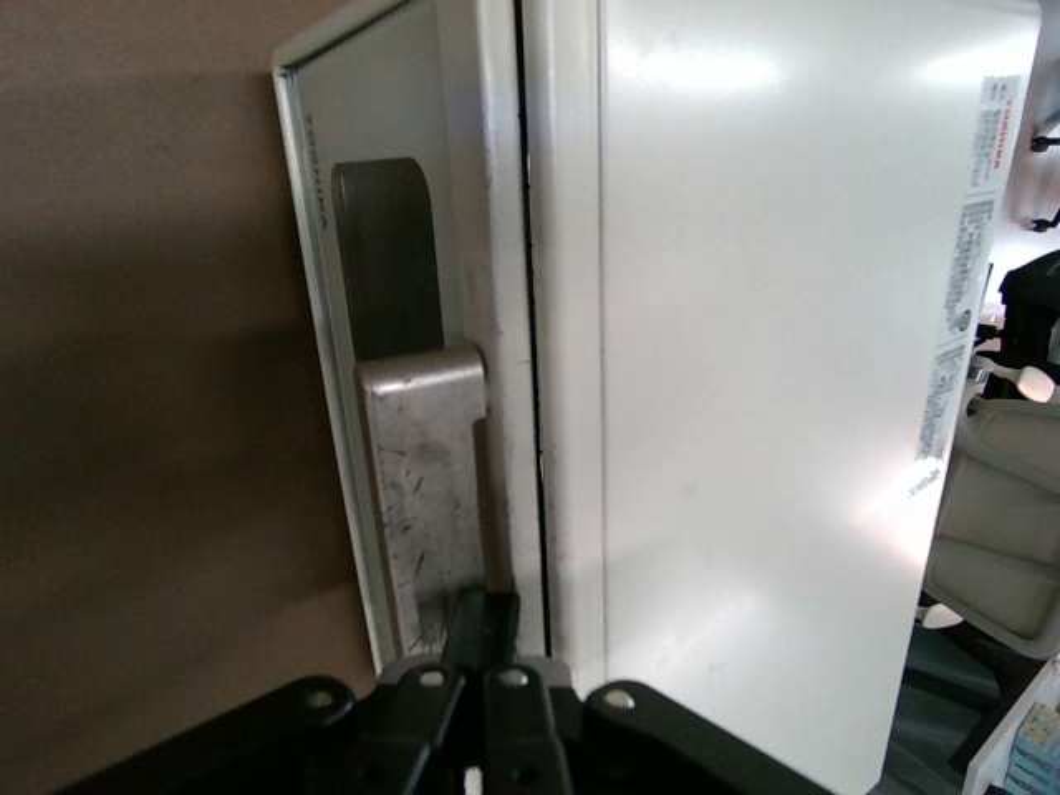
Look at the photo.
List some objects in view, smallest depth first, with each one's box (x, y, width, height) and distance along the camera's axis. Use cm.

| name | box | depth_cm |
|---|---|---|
| white metal cabinet | [278, 0, 760, 793] | 15.4 |
| beige office chair | [924, 399, 136, 259] | 119.1 |

